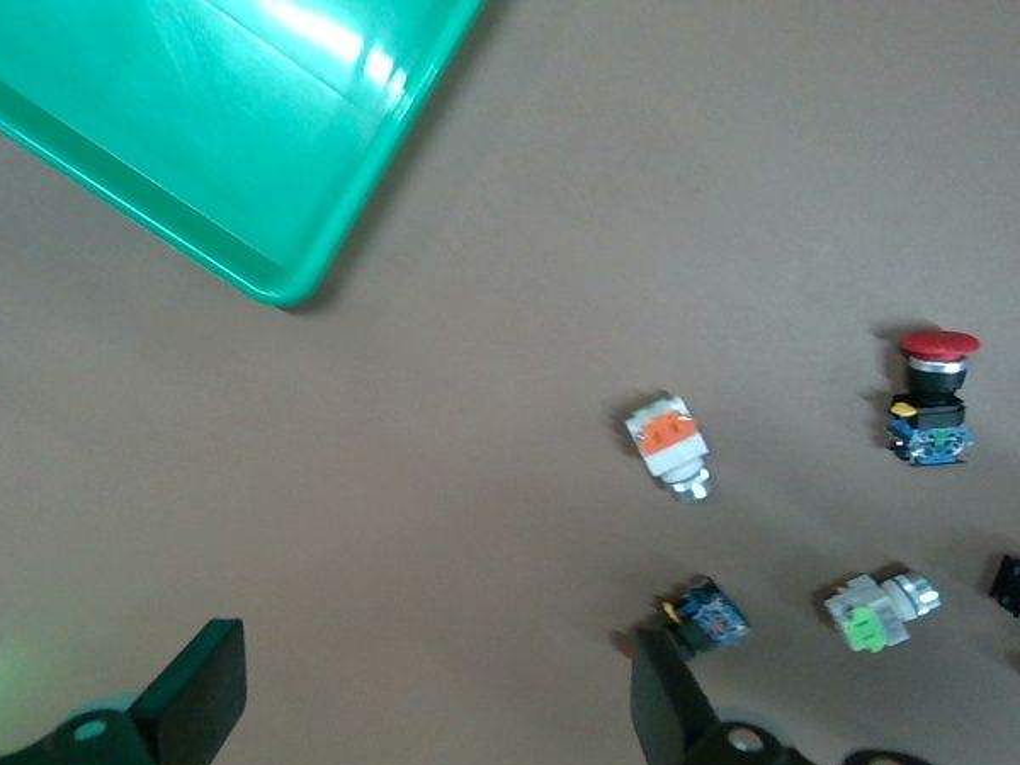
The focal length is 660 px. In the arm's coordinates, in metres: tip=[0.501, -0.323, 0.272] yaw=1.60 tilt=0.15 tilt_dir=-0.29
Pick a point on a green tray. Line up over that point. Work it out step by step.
Green tray: pixel (240, 126)
Spot straight below the gripper: (485, 412)
Offset right in the image ≈ -0.143 m
Offset up in the image ≈ 0.179 m
Image right, in the arm's axes = (cos(yaw), sin(yaw)) = (cos(1.60), sin(1.60)) = (-0.029, 1.000)
Image up, in the arm's axes = (-sin(yaw), cos(yaw)) = (-1.000, -0.029)
Move = offset right × image right + offset up × image up = -0.143 × (-0.029, 1.000) + 0.179 × (-1.000, -0.029) = (-0.175, -0.148) m
Target = tip + move = (0.501, -0.323) + (-0.175, -0.148) = (0.326, -0.471) m
Distance to move = √((-0.175)² + (-0.148)²) = 0.229 m
Lined up already (within 0.02 m)? 0.229 ≥ 0.02, so no
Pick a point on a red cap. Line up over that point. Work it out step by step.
Red cap: pixel (939, 347)
Spot straight below the gripper: (485, 412)
Offset right in the image ≈ 0.264 m
Offset up in the image ≈ 0.044 m
Image right, in the arm's axes = (cos(yaw), sin(yaw)) = (cos(1.60), sin(1.60)) = (-0.029, 1.000)
Image up, in the arm's axes = (-sin(yaw), cos(yaw)) = (-1.000, -0.029)
Move = offset right × image right + offset up × image up = 0.264 × (-0.029, 1.000) + 0.044 × (-1.000, -0.029) = (-0.052, 0.263) m
Target = tip + move = (0.501, -0.323) + (-0.052, 0.263) = (0.449, -0.060) m
Distance to move = √((-0.052)² + 0.263²) = 0.268 m
Lined up already (within 0.02 m)? 0.268 ≥ 0.02, so no
